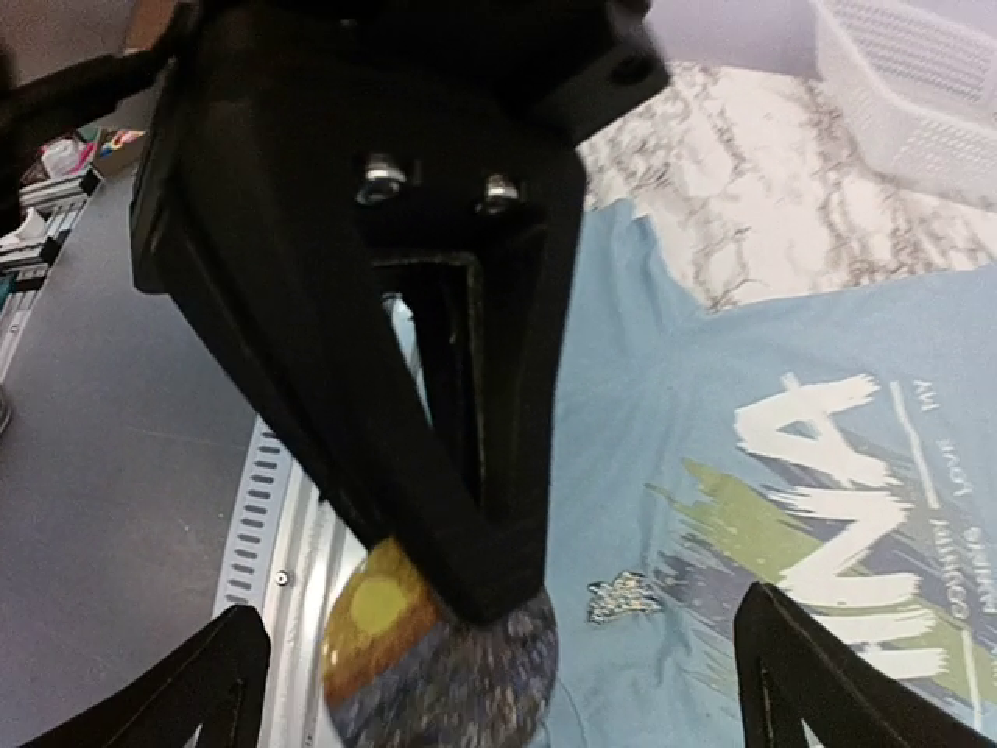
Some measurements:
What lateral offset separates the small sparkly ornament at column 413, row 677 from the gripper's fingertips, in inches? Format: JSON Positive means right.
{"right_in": -0.4}

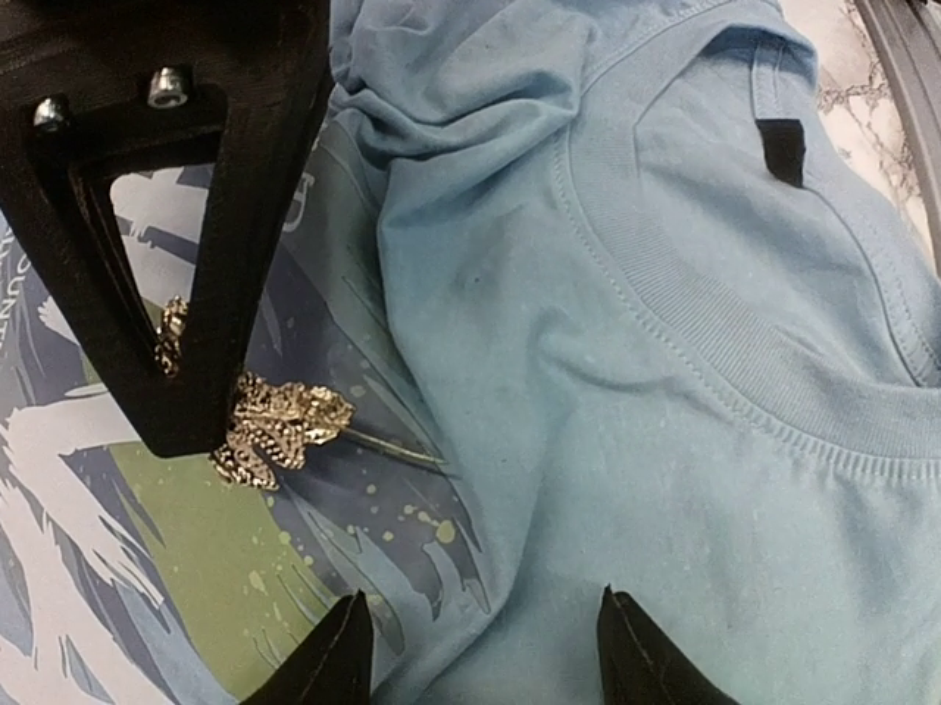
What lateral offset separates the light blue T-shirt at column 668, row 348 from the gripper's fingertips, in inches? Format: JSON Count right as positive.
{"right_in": 1.7}

